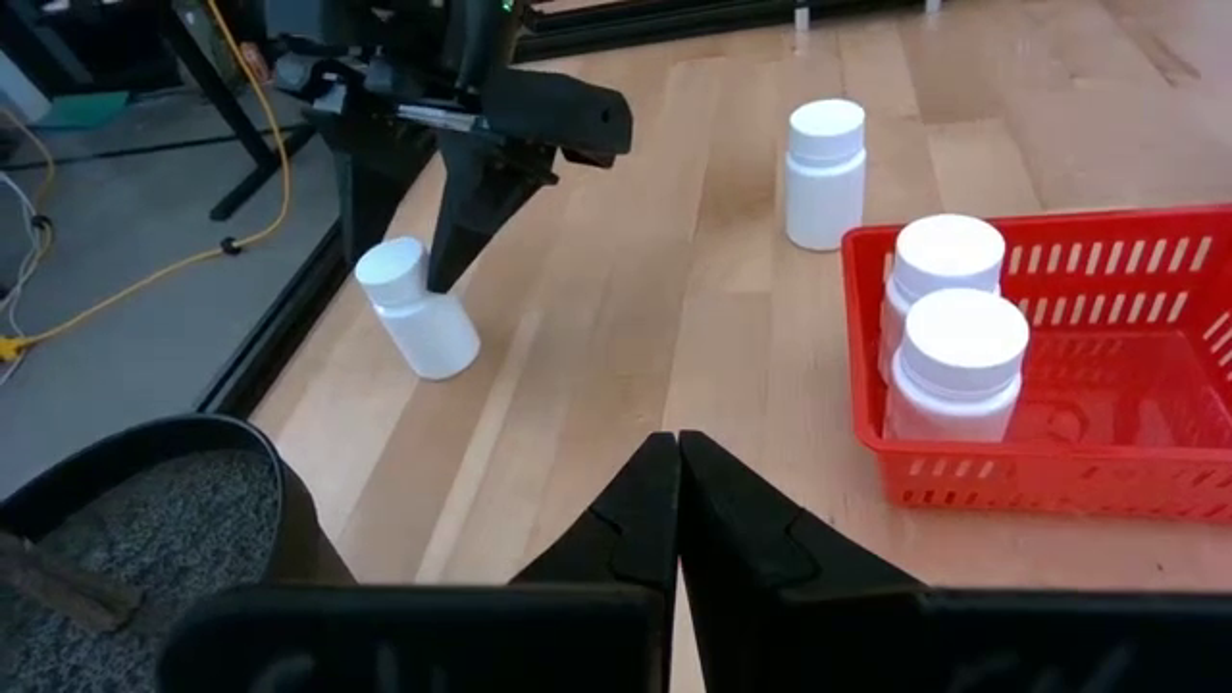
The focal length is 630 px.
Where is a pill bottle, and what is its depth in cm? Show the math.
Location: (824, 174)
Edge pixels: (824, 99), (824, 249)
Span in the image = 249 - 99 = 150 px
True span ~ 7.5 cm
Distance from the camera = focal length * true span / span in the image = 630 * 7.5 / 150 = 31.5 cm
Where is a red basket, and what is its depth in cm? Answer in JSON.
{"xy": [1138, 366], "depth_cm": 24.6}
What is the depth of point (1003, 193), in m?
0.334
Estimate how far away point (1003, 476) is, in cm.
19.5
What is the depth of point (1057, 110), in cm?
37.5
